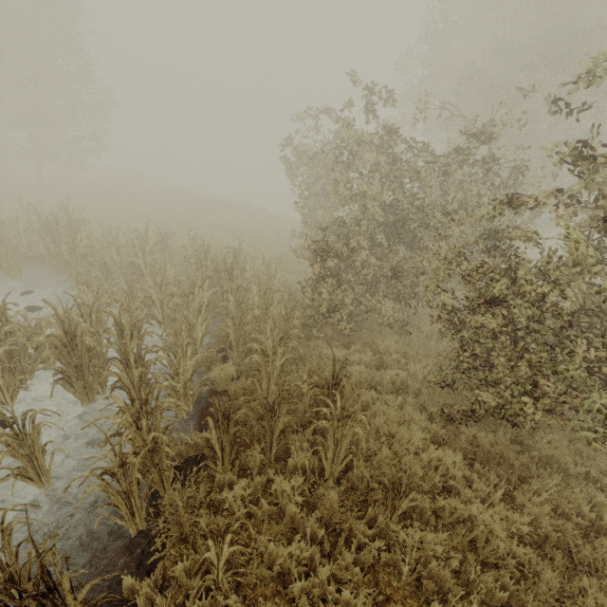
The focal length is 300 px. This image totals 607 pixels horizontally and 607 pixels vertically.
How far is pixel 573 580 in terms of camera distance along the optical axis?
361 centimetres

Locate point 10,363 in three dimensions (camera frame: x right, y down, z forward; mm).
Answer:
(-4685, 964, 4859)

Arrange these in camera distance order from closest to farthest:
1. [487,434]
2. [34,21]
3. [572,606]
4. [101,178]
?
1. [572,606]
2. [487,434]
3. [34,21]
4. [101,178]

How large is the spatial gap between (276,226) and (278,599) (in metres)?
18.9

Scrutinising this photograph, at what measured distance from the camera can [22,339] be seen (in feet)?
18.0

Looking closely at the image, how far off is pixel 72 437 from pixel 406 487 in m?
5.20

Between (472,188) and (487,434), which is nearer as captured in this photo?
(487,434)

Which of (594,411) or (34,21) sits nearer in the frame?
(594,411)

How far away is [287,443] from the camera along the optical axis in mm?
4613

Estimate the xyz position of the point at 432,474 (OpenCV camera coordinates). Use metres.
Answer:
(1.92, 2.54, 4.51)

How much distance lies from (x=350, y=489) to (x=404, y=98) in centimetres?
2286

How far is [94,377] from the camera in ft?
17.3

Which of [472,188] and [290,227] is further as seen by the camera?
[290,227]

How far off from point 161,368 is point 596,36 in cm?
1807

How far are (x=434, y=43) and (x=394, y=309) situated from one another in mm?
17206

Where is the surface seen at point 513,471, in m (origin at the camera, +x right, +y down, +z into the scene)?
(3.32, 2.66, 4.79)

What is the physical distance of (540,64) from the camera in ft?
37.6

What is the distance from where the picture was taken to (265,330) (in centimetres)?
685

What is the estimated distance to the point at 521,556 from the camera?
3.79 metres

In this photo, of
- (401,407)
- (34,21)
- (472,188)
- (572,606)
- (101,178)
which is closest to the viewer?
(572,606)

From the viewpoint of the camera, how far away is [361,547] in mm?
3854
